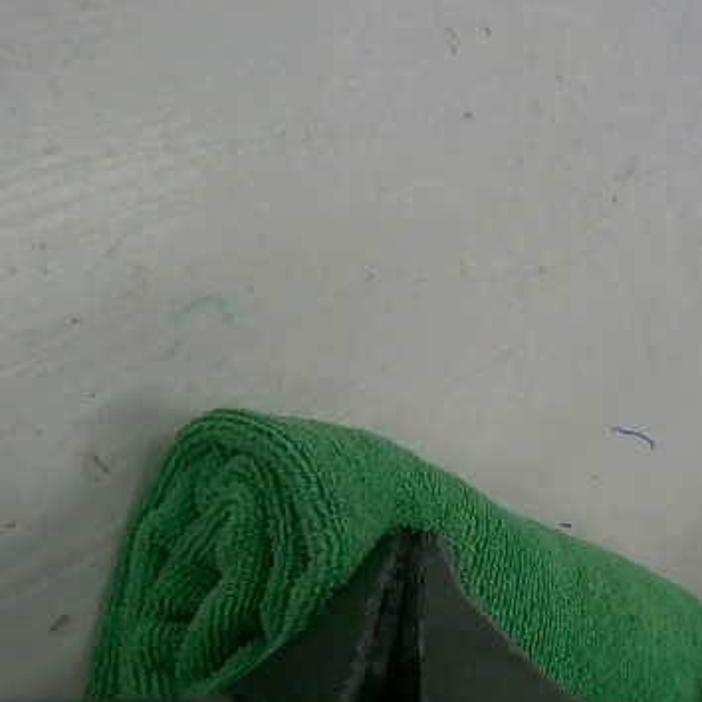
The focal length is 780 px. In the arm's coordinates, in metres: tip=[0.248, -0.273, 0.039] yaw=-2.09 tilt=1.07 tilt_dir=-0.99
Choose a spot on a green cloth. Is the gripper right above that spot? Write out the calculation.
Green cloth: pixel (260, 512)
Spot straight below the gripper: (320, 528)
Error right in the image ≈ -0.029 m
Error up in the image ≈ 0.006 m
Image right, in the arm's axes = (cos(yaw), sin(yaw)) = (cos(-2.09), sin(-2.09)) = (-0.496, -0.868)
Image up, in the arm's axes = (-sin(yaw), cos(yaw)) = (0.868, -0.496)
Move = error right × image right + error up × image up = -0.029 × (-0.496, -0.868) + 0.006 × (0.868, -0.496) = (0.020, 0.022) m
Goal = tip + move = (0.248, -0.273) + (0.020, 0.022) = (0.268, -0.251) m
Length of the move = √(0.020² + 0.022²) = 0.030 m
Lined up (within 0.02 m)? 0.030 ≥ 0.02, so no
